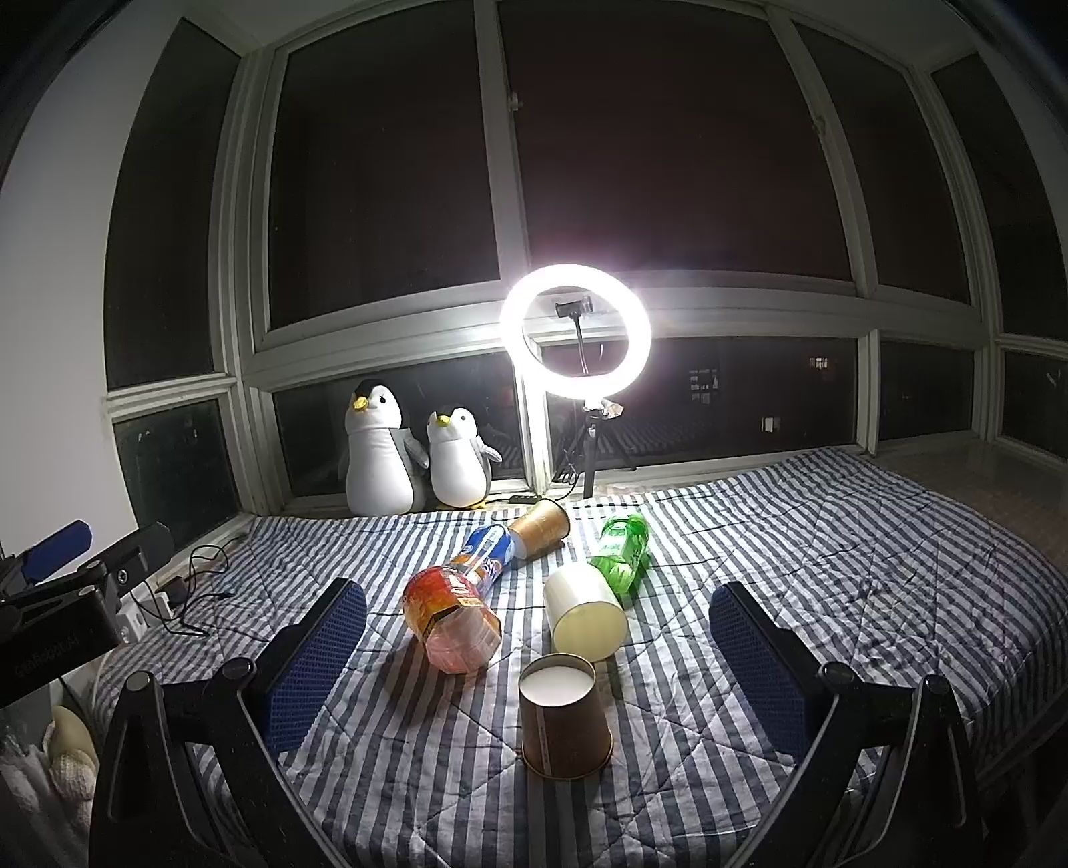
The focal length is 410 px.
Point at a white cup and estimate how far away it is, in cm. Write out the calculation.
Pixel: (585, 611)
Endpoints: (547, 620), (621, 604)
Apparent size = sqrt((621 - 547)^2 + (620 - 604)^2) = 76 px
Real size: about 7.0 cm
Depth = focal length * real size / apparent size = 410 * 7.0 / 76 = 37.8 cm
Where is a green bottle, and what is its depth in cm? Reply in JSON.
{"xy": [625, 548], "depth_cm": 48.2}
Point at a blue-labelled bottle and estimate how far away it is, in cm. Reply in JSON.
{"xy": [488, 551], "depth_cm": 51.3}
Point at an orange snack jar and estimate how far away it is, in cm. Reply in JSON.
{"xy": [451, 618], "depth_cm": 34.9}
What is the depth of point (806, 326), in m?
0.784
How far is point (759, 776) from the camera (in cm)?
20.5
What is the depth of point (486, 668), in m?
0.376
